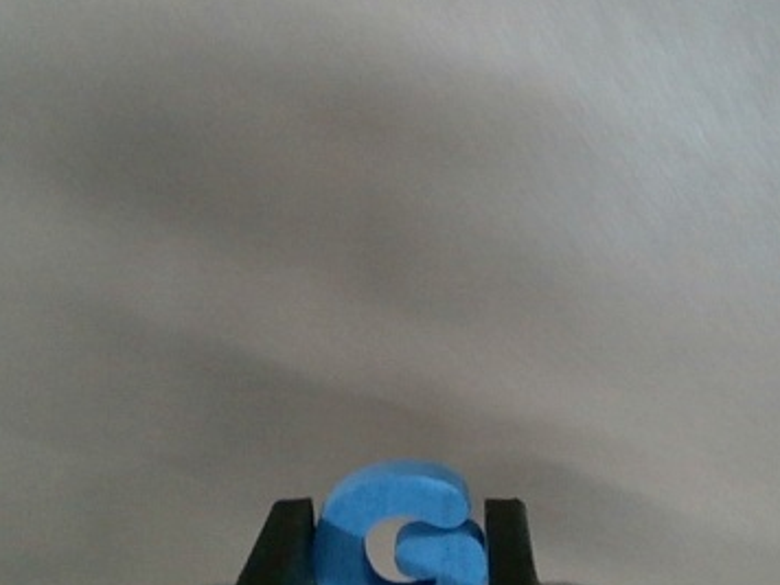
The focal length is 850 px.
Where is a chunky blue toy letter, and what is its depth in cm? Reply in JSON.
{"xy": [441, 553], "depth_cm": 14.4}
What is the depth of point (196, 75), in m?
0.172
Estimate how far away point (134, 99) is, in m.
0.173
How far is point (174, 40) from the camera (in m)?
0.171
